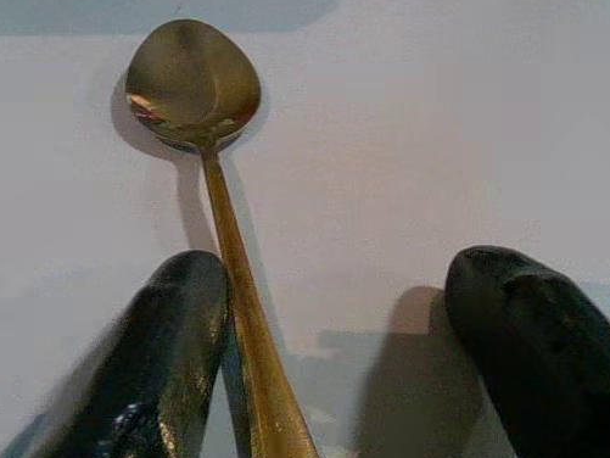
Query: Can you tell me whether the surface at column 476, row 91 or the surface at column 404, row 194 is closer to the camera?
Result: The surface at column 404, row 194
Query: Along the optical axis, what's the offset from the surface at column 599, row 356 to the surface at column 385, row 82?
Result: Approx. 0.090 m
Query: Pick the farther one: the surface at column 129, row 132 or the surface at column 326, row 279.
Result: The surface at column 129, row 132
Query: Estimate, in the real 3D scene, the distance from the surface at column 385, row 82 to the spoon located at column 211, row 189.
Result: Approx. 0.067 m
Query: Give me the depth of the spoon located at column 211, row 189.
Result: Approx. 0.123 m
Query: Work out how far the surface at column 314, row 283 is from the camera's viewpoint.
Result: Approx. 0.114 m
Query: I need the actual distance from the surface at column 476, row 91 to the surface at column 326, row 279, not the on-screen one.
Result: Approx. 0.082 m
